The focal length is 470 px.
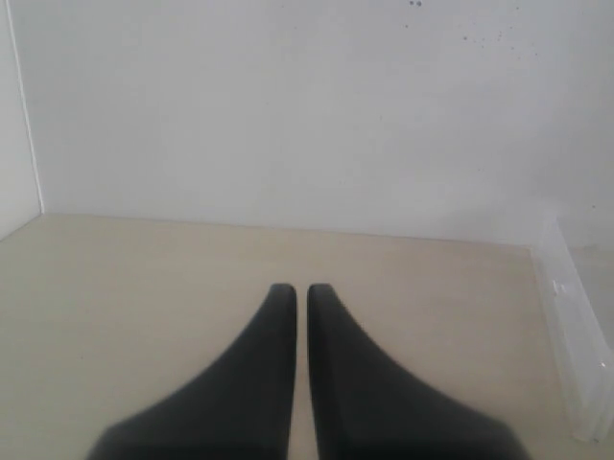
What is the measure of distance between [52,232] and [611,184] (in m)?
0.724

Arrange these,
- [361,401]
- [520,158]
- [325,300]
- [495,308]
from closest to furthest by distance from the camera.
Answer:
1. [361,401]
2. [325,300]
3. [495,308]
4. [520,158]

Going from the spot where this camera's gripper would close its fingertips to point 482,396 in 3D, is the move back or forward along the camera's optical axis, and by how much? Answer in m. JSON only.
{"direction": "forward", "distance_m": 0.262}

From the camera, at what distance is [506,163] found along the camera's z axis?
23.51 inches

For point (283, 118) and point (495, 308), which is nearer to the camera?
point (495, 308)

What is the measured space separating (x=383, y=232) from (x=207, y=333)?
0.300 m

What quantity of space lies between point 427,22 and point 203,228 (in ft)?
1.271

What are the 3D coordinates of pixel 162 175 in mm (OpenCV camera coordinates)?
(-195, -45, 648)

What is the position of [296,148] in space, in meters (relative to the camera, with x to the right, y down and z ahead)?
(-0.011, -0.079, 0.613)

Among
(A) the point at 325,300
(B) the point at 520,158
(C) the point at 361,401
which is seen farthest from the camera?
(B) the point at 520,158

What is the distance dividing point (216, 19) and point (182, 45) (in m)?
0.053

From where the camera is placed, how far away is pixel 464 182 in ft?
2.009

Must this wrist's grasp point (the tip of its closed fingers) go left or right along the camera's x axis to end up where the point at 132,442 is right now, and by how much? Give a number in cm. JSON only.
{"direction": "left", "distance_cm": 2.0}

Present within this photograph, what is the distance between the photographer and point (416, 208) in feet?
2.074

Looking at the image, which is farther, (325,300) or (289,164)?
(289,164)

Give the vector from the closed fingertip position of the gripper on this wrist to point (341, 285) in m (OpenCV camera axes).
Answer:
(0.039, 0.054, 0.411)

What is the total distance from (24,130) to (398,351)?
1.819ft

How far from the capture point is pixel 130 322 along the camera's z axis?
0.458m

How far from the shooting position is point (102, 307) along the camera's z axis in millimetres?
480

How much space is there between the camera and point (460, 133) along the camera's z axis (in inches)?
23.11

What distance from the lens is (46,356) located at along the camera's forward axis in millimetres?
409

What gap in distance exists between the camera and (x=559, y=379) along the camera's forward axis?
404 millimetres

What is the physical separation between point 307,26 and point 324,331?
51.8cm

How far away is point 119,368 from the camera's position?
0.398 m

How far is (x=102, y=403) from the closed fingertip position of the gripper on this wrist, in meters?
0.311

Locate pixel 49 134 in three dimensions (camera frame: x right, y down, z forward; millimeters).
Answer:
(-344, -100, 641)

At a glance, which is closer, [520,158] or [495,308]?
[495,308]
